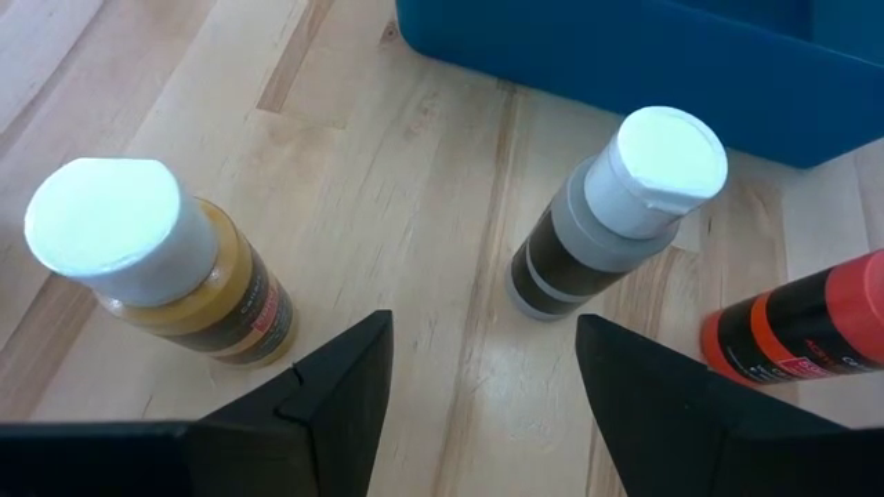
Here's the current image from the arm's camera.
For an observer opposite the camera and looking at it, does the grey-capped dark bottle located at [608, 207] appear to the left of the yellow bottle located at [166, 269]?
yes
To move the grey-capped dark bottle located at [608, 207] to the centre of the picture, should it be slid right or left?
left
